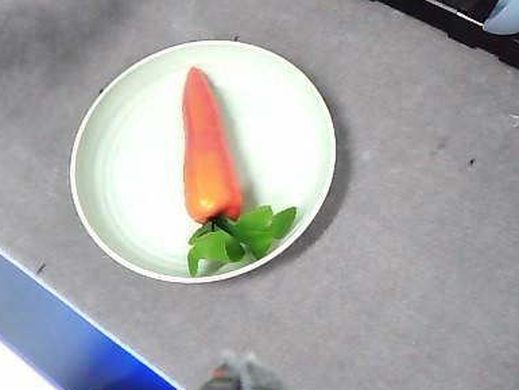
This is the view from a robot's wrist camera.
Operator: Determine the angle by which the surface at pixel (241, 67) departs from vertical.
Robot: 45 degrees
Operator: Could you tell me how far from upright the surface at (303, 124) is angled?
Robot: 53 degrees
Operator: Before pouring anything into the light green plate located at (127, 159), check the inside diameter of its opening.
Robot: 0.186 m
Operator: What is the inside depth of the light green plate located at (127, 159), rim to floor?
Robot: 0.024 m
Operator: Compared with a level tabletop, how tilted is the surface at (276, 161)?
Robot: 8 degrees
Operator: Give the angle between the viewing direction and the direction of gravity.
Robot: 26 degrees
